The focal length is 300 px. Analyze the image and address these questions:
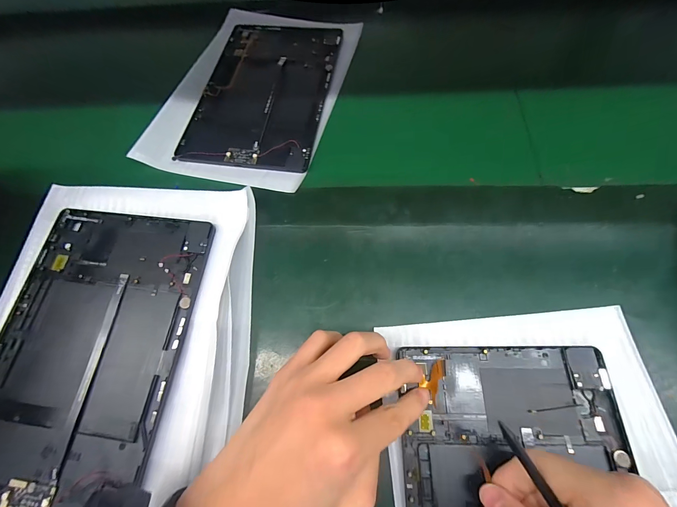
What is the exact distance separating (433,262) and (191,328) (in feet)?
0.709

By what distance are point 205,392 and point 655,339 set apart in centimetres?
35.5

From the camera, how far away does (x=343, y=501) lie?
16.9 cm

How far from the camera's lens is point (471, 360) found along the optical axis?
0.241 m

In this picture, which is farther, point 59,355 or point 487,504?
point 59,355

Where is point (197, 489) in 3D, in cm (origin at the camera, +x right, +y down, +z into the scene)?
(-8.8, 14.7, 18.6)

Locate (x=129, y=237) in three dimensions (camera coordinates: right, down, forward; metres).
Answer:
(-0.196, -0.015, 0.280)

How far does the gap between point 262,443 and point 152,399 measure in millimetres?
109

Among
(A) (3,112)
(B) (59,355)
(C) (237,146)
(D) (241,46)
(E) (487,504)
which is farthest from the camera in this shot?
(A) (3,112)

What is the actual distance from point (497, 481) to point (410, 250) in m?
0.176

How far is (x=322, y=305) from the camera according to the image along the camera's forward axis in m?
0.268

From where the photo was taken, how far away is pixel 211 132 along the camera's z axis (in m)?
0.346

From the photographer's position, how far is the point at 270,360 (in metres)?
0.253

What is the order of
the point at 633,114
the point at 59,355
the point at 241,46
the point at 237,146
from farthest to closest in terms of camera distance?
the point at 633,114 > the point at 241,46 > the point at 237,146 > the point at 59,355

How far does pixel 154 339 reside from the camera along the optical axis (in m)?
0.243

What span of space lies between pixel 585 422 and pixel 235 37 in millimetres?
559

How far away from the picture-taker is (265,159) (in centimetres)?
32.7

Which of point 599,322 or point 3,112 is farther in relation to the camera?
point 3,112

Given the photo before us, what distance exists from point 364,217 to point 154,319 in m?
0.204

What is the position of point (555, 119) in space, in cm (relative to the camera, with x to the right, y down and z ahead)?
(48.8, -30.1, 67.0)

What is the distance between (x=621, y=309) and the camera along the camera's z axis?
0.800 feet

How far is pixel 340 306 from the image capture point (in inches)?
10.54
